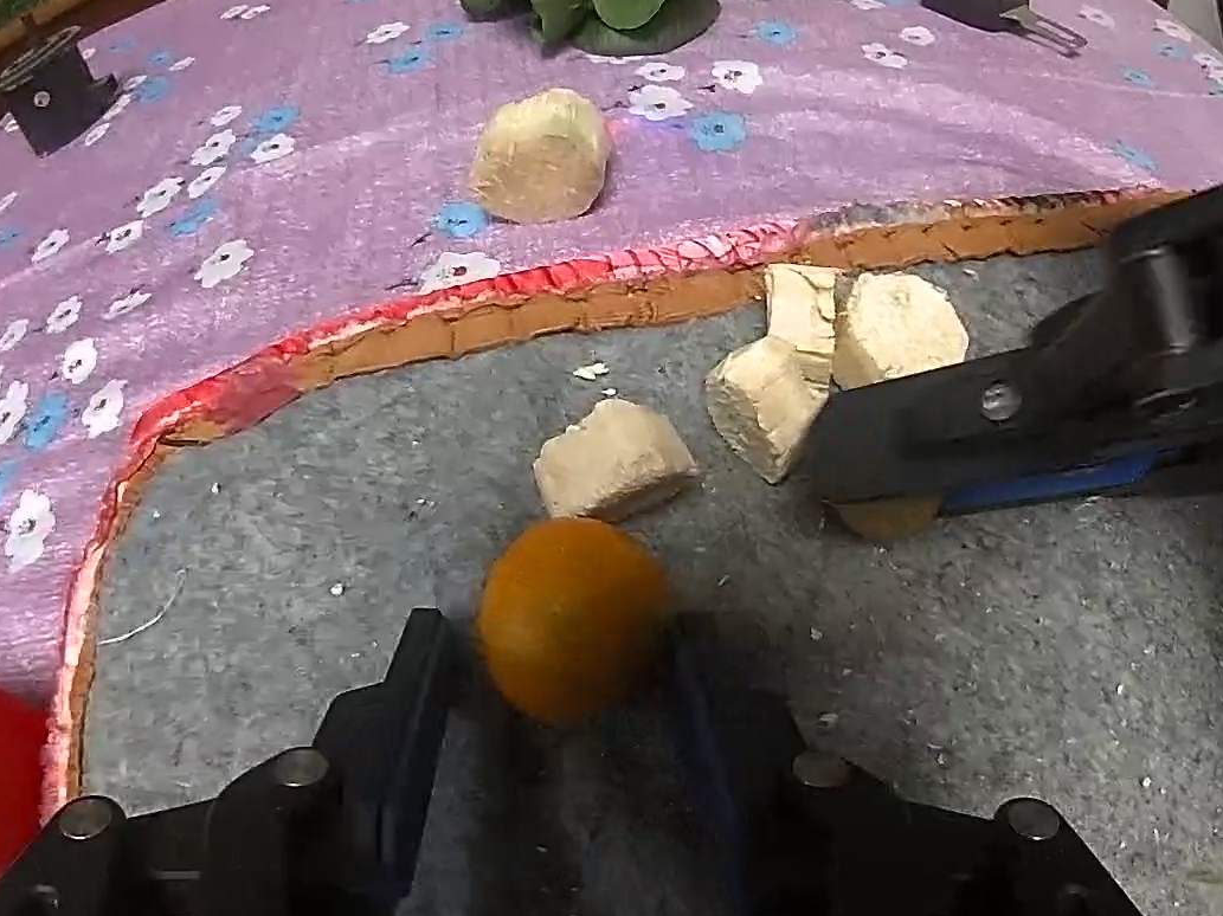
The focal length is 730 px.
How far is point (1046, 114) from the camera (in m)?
0.225
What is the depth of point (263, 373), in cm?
17.7
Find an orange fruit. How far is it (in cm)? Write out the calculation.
Pixel: (573, 608)
Edge pixels: (524, 711), (615, 528)
Apparent size = sqrt((615 - 524)^2 + (711 - 528)^2) = 204 px
Real size: about 3.3 cm
Depth = focal length * real size / apparent size = 730 * 3.3 / 204 = 11.8 cm
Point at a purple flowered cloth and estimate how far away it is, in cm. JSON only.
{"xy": [270, 176], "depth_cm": 25.6}
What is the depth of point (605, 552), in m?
0.114
